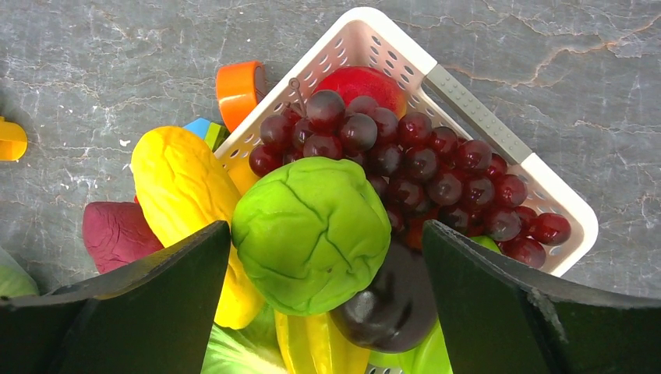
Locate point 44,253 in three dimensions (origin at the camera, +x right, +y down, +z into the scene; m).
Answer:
(-0.287, 0.066, 0.337)

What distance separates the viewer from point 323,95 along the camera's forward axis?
17.5 cm

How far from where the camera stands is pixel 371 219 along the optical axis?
134 millimetres

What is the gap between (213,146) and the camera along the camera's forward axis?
278mm

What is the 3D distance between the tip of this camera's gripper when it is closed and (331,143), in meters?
0.044

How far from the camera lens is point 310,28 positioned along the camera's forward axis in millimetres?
299

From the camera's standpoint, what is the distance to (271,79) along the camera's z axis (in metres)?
0.304

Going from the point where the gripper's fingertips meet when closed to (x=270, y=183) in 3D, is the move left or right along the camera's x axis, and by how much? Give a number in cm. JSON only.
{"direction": "left", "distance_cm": 2.1}

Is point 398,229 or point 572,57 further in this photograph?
point 572,57

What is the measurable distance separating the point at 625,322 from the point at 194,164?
0.168 metres

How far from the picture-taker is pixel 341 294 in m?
0.137

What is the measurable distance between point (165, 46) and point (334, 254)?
0.290 metres

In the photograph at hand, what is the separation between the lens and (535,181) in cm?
20.5

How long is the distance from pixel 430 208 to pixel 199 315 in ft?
0.476

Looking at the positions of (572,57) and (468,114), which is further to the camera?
(572,57)

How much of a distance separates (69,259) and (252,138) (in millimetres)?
253

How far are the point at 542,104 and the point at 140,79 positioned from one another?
0.362 metres

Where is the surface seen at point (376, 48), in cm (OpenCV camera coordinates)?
(3.3, -9.6, 23.0)

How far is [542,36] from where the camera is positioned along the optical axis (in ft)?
0.909

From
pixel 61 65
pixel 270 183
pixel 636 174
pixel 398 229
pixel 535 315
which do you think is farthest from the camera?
pixel 61 65

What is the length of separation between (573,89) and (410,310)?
0.794ft

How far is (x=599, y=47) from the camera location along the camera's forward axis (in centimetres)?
27.2

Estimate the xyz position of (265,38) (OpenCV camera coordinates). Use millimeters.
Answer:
(-57, -135, 304)

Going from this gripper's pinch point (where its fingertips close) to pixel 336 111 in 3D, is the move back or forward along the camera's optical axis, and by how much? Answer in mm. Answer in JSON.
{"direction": "forward", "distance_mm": 24}

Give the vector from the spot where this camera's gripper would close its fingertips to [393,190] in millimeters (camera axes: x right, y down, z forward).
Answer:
(39, -15, 48)

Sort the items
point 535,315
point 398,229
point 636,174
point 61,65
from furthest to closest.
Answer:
point 61,65
point 636,174
point 398,229
point 535,315
